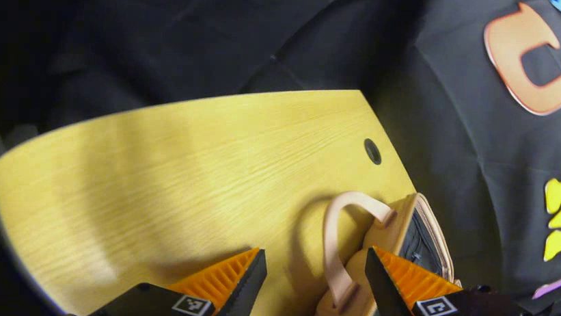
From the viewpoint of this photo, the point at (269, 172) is 17.6 cm away.
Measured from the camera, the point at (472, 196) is 34.6 cm away.
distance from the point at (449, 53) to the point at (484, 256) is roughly 61.6 cm
